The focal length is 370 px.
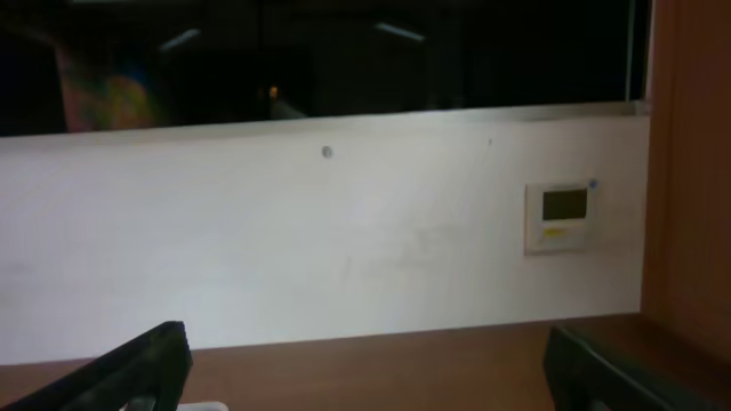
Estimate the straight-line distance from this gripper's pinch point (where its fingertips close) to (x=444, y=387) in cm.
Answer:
49.8

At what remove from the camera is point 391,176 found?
0.638m

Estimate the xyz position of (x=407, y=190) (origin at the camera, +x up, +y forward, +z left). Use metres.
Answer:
(0.024, 0.643, -0.078)

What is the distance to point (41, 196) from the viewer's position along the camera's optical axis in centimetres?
60.7

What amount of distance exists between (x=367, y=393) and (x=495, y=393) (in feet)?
0.579

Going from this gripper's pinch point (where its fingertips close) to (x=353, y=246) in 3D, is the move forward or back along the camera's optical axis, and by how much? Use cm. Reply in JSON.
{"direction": "forward", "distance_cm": 56.0}

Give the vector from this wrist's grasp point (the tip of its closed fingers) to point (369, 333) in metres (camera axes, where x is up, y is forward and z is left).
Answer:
(-0.205, 0.588, -0.014)

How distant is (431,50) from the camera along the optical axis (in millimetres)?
640

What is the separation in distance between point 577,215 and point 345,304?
444mm

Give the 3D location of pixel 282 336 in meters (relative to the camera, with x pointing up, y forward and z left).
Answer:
(-0.241, 0.675, 0.145)

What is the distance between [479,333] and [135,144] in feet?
2.206

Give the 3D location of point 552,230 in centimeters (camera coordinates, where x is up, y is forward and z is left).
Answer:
(-4.6, 65.8, -33.9)

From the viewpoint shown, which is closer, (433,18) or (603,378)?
(603,378)

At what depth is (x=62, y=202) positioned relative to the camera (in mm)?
611

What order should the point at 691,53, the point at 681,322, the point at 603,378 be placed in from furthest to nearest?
the point at 681,322 → the point at 691,53 → the point at 603,378

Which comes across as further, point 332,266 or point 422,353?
point 332,266

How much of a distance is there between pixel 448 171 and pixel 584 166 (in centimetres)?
24.1

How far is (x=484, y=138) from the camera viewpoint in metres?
0.634

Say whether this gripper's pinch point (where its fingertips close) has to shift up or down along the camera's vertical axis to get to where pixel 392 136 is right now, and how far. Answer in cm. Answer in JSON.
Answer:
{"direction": "up", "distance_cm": 14.9}

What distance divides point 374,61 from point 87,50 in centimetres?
47.2

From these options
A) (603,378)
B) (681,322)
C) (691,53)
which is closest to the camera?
(603,378)

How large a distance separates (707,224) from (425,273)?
1.458ft

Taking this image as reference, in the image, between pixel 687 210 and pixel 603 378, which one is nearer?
pixel 603 378

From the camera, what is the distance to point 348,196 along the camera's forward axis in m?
0.641

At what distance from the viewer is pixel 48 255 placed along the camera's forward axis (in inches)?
24.45

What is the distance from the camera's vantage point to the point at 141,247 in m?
0.632

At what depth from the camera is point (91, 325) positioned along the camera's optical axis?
645 millimetres
